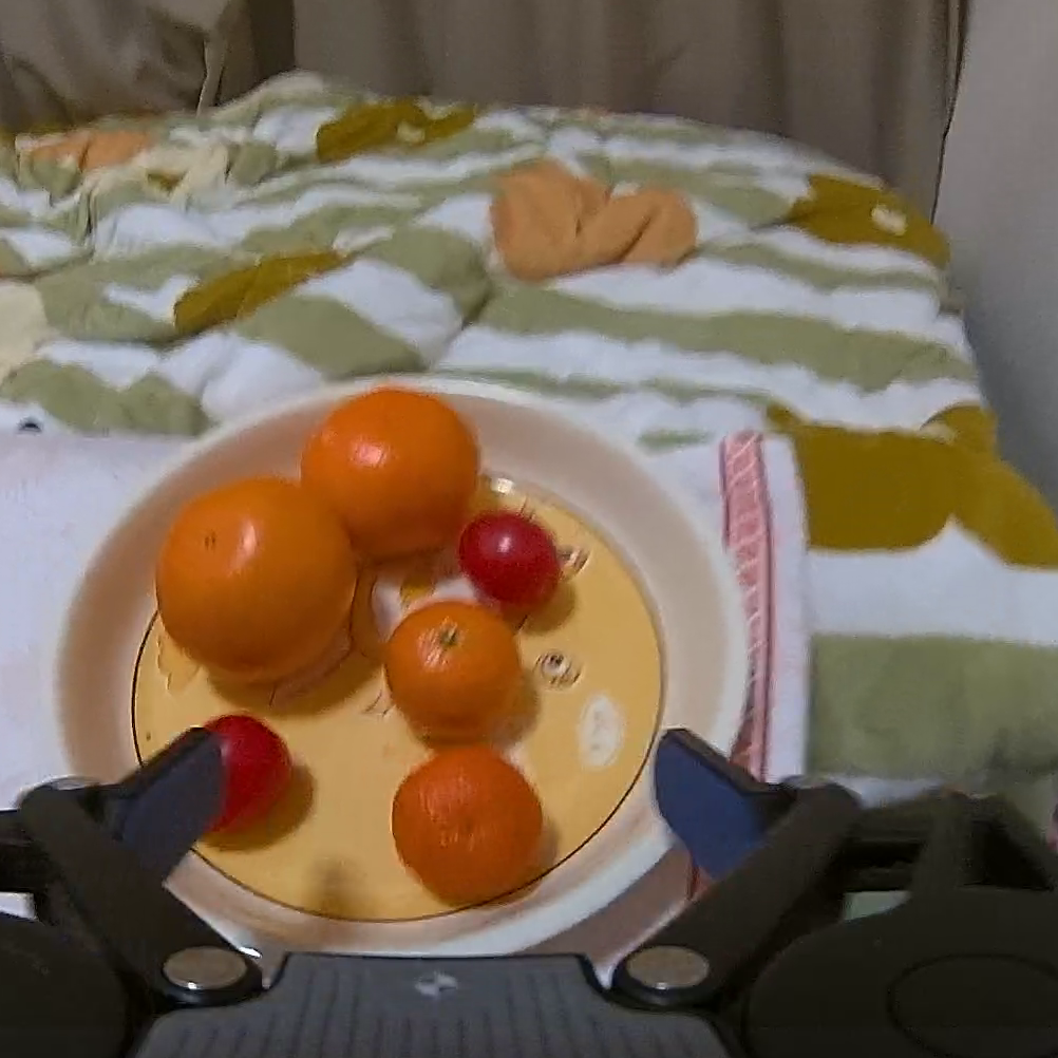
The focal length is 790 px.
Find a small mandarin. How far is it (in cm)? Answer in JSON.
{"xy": [451, 665], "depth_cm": 20.0}
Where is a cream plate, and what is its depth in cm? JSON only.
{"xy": [105, 601], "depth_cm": 23.3}
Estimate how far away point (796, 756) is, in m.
0.197
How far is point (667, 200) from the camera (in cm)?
74.7
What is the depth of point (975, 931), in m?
0.052
